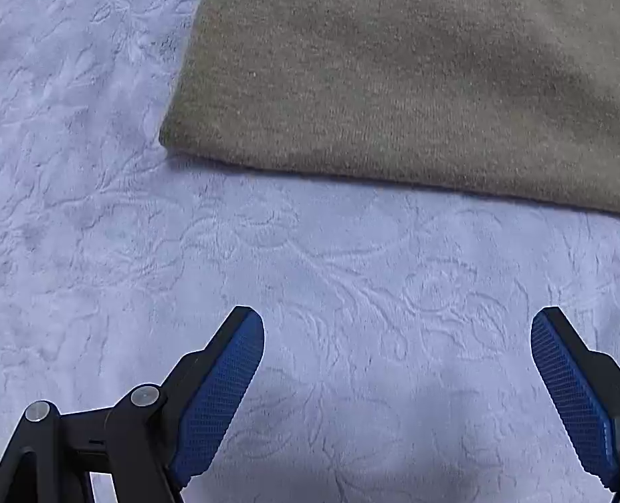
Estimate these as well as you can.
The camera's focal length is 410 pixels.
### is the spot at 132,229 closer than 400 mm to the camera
Yes

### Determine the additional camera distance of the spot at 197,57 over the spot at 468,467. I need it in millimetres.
30 mm

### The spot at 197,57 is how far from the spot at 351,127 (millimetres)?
102 mm

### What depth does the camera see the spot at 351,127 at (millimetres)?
213 mm

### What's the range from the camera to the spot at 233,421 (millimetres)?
202 mm

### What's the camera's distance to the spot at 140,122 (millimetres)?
220 mm

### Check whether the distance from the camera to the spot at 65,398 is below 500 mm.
Yes

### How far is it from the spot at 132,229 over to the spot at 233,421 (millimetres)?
114 mm

